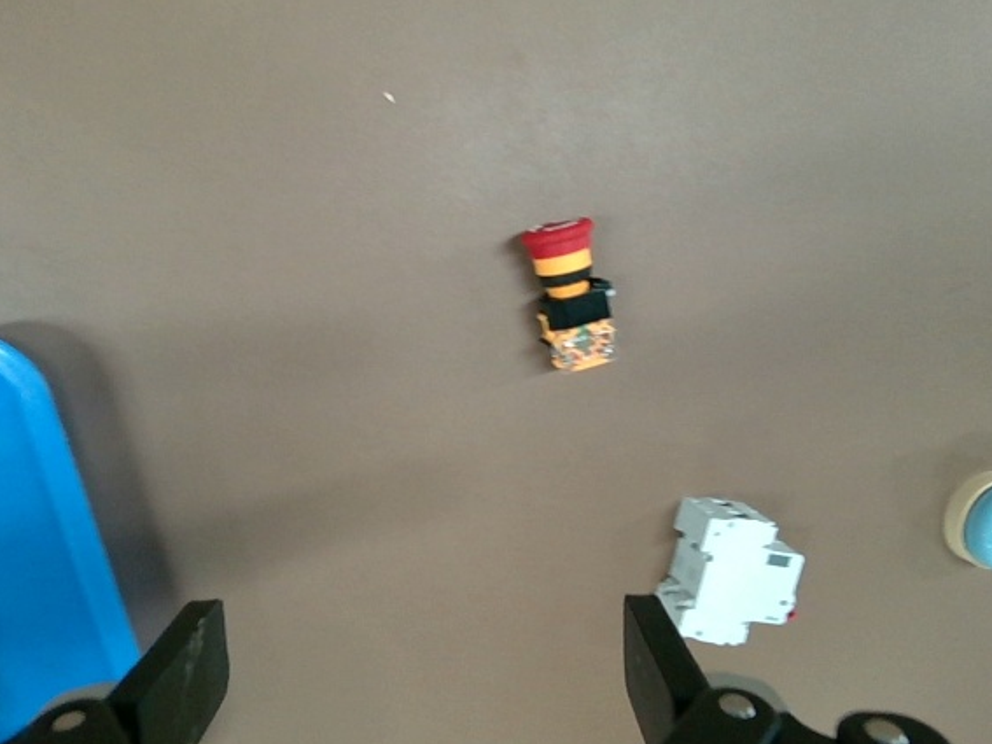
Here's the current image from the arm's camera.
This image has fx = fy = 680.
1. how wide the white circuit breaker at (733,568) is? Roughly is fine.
Approx. 7 cm.
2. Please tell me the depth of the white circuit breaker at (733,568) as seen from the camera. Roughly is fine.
Approx. 39 cm.
